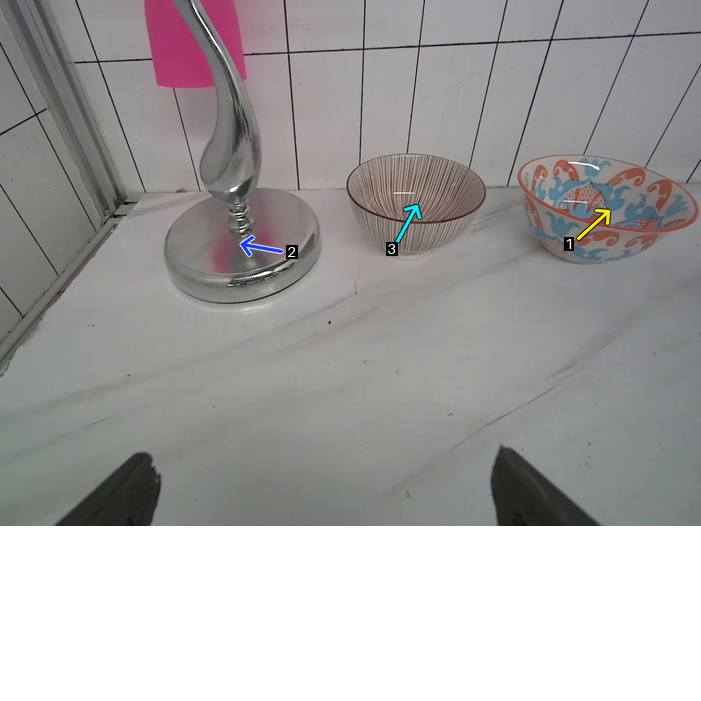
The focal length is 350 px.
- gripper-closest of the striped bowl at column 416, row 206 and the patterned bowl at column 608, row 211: the striped bowl
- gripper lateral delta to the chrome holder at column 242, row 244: left 6 cm
